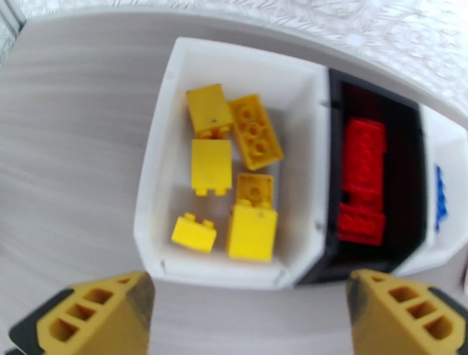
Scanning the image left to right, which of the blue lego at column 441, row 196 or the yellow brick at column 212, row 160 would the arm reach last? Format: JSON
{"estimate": "the blue lego"}

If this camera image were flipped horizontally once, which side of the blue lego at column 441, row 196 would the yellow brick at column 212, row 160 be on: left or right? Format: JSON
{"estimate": "right"}

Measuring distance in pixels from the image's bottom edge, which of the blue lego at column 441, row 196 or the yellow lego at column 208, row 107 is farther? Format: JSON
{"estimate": "the yellow lego"}

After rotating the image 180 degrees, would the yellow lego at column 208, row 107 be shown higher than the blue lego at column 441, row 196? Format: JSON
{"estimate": "no"}

